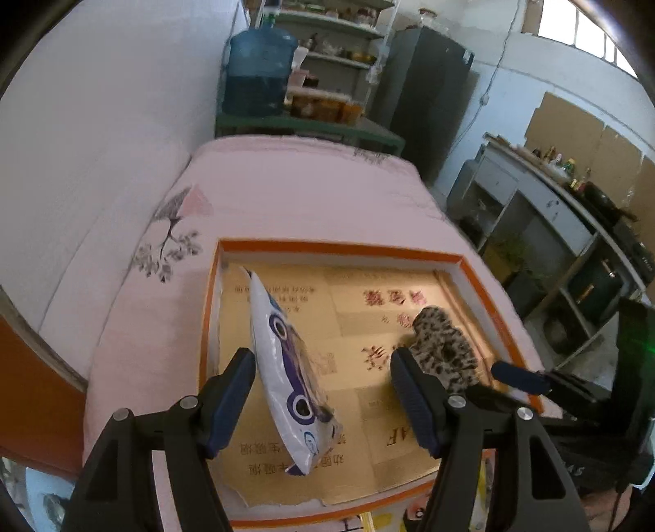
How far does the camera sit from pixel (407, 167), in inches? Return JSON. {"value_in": 23.0}
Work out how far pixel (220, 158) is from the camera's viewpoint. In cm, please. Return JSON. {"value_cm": 42.7}
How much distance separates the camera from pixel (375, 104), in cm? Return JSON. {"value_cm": 176.6}
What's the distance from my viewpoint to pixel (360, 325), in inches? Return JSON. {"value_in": 8.9}
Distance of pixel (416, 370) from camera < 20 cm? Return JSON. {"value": true}
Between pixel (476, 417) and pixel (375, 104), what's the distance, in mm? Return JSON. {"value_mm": 2402}
